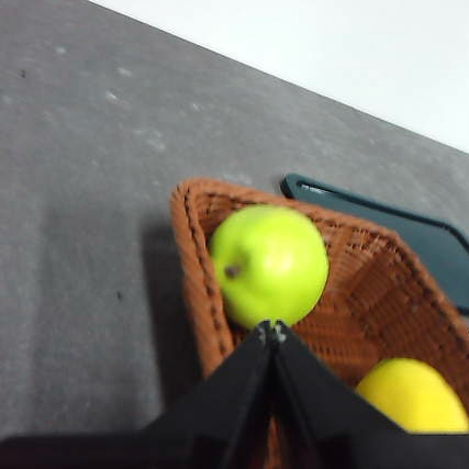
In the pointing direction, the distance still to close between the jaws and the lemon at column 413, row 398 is 3.6 inches.
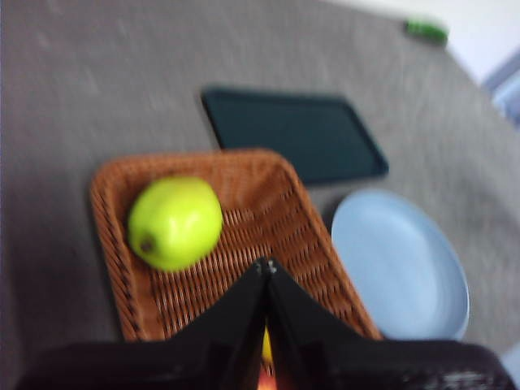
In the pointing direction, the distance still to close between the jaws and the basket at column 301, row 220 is 8.7 inches.
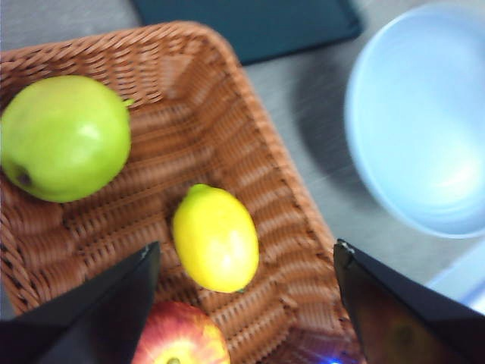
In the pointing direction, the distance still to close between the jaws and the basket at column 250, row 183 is 6.0 inches.
